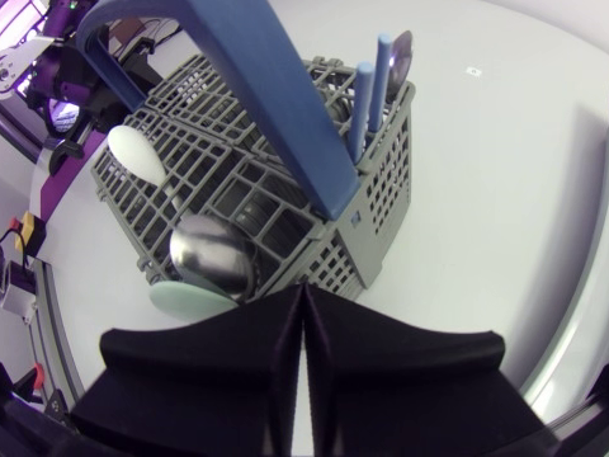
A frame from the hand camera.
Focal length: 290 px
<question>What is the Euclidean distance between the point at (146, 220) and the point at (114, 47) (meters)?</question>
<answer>~2.383 meters</answer>
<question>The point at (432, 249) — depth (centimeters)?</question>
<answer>~20.3 centimeters</answer>
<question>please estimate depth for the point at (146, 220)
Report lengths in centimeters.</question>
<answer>~14.3 centimeters</answer>
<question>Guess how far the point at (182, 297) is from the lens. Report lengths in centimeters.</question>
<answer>~7.6 centimeters</answer>
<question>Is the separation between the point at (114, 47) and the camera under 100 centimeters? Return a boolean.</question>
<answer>false</answer>
